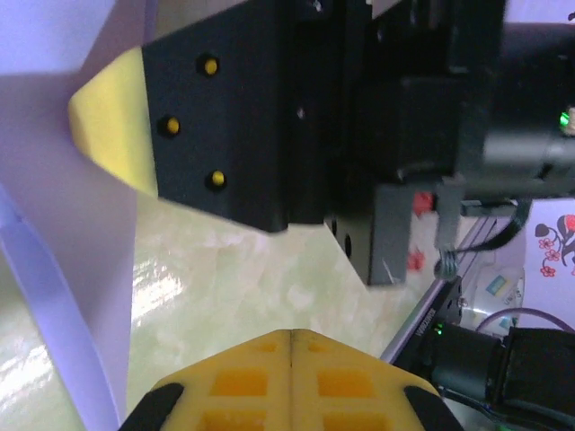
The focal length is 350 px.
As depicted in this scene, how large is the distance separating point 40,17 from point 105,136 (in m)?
0.043

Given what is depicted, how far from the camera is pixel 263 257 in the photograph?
0.589ft

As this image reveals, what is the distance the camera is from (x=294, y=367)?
7.0 centimetres

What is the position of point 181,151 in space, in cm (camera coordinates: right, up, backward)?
(-2.6, 1.6, -8.8)

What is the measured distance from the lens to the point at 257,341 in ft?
0.269

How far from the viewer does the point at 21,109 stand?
99 mm

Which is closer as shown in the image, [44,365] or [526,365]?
[44,365]

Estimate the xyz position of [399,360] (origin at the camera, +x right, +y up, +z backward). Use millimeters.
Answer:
(103, -134, -322)

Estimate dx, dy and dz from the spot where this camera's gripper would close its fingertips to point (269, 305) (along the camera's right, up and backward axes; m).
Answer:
(-0.010, -0.018, -0.092)

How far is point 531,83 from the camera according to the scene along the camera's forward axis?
0.272 feet

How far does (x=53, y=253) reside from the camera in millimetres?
108

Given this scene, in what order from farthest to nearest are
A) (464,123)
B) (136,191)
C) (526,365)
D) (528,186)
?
(526,365) → (136,191) → (528,186) → (464,123)

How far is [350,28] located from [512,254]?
643 millimetres

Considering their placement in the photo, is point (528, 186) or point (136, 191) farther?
point (136, 191)

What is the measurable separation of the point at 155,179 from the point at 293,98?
4.1 cm

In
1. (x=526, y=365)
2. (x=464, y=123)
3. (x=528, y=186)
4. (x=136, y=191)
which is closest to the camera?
(x=464, y=123)

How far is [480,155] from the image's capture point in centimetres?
6.9

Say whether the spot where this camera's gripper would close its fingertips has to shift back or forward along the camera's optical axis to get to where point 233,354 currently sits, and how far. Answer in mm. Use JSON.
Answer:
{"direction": "back", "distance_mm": 19}

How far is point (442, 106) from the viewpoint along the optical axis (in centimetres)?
6.5

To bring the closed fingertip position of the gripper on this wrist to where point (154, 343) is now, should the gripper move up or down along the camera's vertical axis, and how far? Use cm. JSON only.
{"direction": "down", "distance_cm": 2.1}

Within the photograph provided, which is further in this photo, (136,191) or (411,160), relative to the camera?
(136,191)

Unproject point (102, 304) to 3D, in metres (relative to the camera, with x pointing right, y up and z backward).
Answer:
(-0.064, -0.031, -0.122)

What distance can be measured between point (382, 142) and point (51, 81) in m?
0.097

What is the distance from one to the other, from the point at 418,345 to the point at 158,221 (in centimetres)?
29.8

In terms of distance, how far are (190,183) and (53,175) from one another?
0.049 metres

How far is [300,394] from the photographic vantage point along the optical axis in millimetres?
61

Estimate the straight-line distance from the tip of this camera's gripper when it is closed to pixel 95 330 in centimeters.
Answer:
7.3
